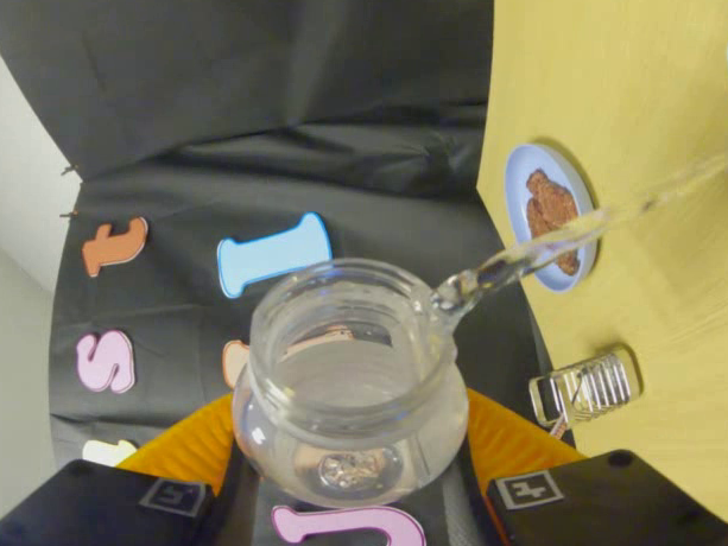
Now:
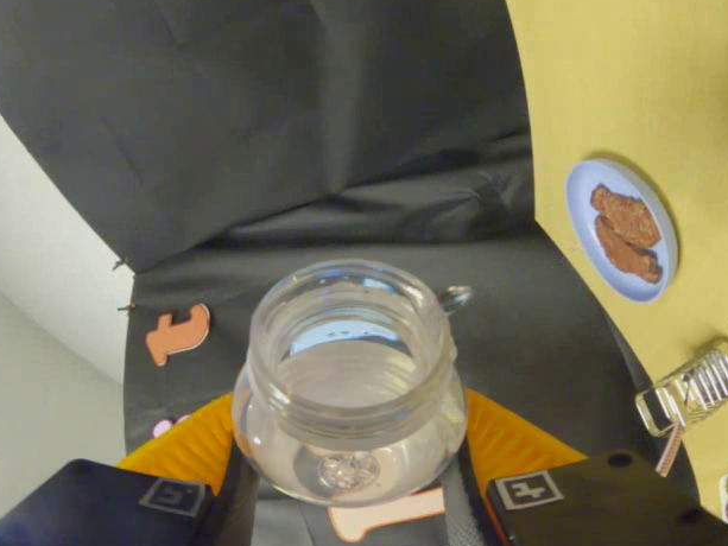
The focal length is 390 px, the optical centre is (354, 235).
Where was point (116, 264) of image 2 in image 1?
[66, 169]
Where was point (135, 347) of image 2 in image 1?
[71, 256]
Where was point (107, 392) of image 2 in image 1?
[38, 303]
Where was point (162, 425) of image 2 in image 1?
[86, 341]
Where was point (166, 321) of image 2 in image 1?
[105, 231]
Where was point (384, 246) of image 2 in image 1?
[326, 185]
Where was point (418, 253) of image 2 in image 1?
[359, 198]
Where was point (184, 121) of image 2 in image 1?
[158, 40]
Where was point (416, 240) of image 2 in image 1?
[358, 185]
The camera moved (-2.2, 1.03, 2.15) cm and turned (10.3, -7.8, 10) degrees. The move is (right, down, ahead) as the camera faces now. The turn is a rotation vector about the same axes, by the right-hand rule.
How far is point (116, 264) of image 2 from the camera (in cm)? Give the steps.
Same point in image 1: (66, 169)
Lens distortion: too large to triangulate
Depth ≈ 161.3 cm
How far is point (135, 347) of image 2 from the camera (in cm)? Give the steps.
Same point in image 1: (71, 256)
Lens distortion: too large to triangulate
Depth ≈ 126.5 cm
